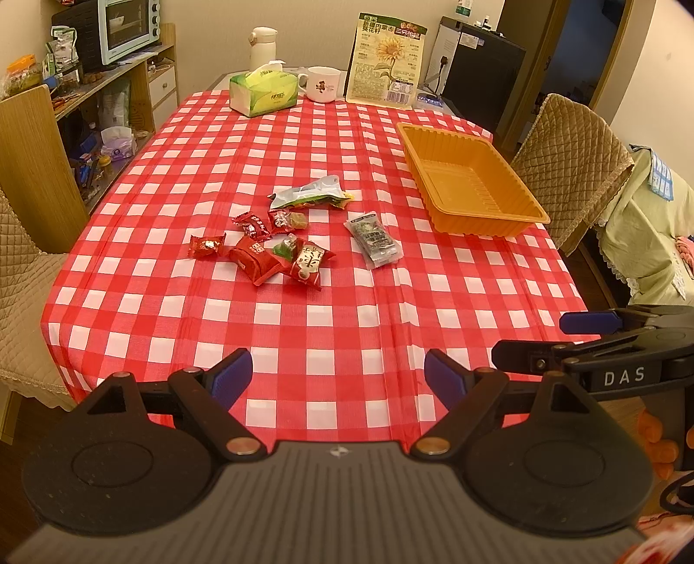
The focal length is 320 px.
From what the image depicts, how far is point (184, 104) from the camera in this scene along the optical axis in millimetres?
684

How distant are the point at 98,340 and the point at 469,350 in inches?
16.86

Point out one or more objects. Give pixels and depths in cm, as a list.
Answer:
- crinkly red-wrapped snacks (256,259): 36.3 cm

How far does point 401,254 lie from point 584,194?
0.815m

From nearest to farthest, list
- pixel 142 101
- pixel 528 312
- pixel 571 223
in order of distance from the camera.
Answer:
1. pixel 528 312
2. pixel 571 223
3. pixel 142 101

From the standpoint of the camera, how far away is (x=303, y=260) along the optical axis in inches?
14.34

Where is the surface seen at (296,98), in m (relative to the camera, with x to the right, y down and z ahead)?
(-0.101, -0.422, 0.691)

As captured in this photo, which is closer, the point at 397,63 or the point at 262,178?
the point at 262,178

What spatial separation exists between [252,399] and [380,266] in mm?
225

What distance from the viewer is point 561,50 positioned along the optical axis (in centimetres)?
217.6

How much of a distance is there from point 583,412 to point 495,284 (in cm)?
40.0

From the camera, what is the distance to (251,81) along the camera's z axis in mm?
606

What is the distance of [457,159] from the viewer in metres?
0.625

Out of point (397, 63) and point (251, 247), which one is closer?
point (251, 247)

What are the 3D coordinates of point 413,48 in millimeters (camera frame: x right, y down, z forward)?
(205, -618, 714)

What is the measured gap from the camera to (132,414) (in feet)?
0.208

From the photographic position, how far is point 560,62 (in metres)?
2.321

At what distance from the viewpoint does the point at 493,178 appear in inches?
22.58
